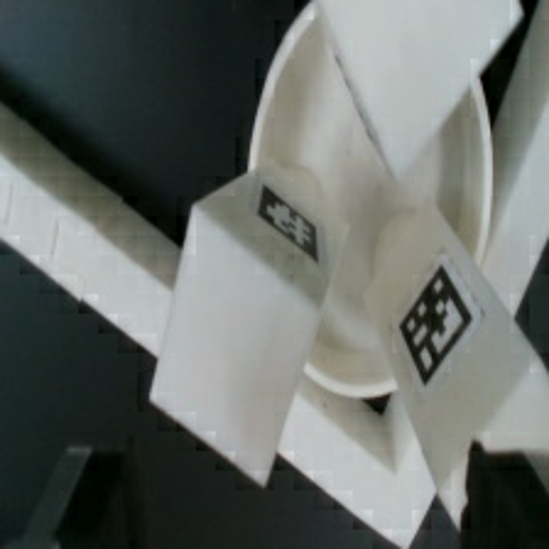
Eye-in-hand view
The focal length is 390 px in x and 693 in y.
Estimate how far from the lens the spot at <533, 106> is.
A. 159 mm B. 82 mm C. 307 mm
A.
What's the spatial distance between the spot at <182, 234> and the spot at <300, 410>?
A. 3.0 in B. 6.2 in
A.
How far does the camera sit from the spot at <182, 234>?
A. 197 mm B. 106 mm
A.
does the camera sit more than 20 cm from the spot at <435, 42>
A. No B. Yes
A.
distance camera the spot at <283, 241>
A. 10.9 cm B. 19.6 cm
A.
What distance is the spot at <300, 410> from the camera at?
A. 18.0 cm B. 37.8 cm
A.
